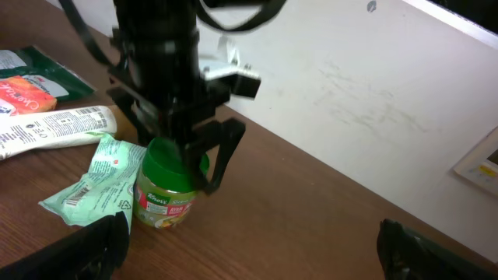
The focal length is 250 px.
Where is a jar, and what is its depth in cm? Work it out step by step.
Position in the image: (165, 190)
Opposite edges: (138, 175), (194, 196)
Size in pixels = √((194 - 138)² + (196 - 175)²) = 60 px
Actual size ≈ 6.0 cm
Distance = focal length · actual size / size in pixels = 250 · 6.0 / 60 = 25.0 cm
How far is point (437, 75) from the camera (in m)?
0.51
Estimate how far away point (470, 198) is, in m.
0.58
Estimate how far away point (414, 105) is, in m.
0.54
